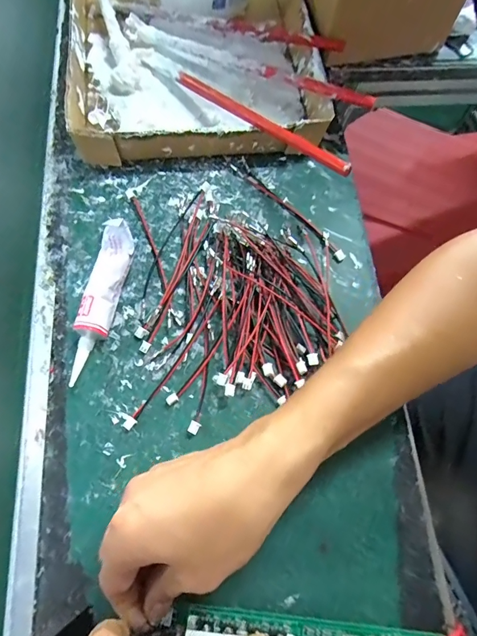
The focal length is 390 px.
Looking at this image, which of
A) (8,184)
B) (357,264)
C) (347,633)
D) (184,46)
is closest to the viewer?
(347,633)

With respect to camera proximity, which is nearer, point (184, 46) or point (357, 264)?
point (357, 264)

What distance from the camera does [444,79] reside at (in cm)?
45.1

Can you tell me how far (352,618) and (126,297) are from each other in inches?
11.04

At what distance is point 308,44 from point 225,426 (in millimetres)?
384

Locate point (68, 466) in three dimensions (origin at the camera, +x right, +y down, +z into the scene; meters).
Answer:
(-0.120, 0.106, 0.277)

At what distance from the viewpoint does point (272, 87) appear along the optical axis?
1.308ft

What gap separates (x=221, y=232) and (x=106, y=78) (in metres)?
0.222

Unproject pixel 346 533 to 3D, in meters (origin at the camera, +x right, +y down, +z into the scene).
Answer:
(0.076, 0.150, 0.272)

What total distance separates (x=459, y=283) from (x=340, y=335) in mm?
99

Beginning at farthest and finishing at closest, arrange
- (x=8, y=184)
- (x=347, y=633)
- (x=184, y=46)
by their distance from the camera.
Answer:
(x=8, y=184)
(x=184, y=46)
(x=347, y=633)

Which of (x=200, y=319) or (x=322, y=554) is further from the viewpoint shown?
(x=200, y=319)

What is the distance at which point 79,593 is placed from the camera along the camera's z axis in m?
0.253

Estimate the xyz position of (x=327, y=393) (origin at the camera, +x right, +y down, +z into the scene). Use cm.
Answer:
(4.9, 4.2, 21.4)

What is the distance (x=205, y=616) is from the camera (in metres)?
0.246

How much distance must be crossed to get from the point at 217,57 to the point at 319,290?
0.271 m

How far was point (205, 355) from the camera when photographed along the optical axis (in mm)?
308

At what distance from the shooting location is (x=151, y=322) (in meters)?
0.309

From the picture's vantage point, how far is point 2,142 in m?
0.705

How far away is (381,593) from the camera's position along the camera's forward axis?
0.263 meters

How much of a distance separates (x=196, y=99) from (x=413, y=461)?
0.385 metres

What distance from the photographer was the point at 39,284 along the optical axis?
324 mm

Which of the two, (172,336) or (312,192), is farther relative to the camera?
(312,192)
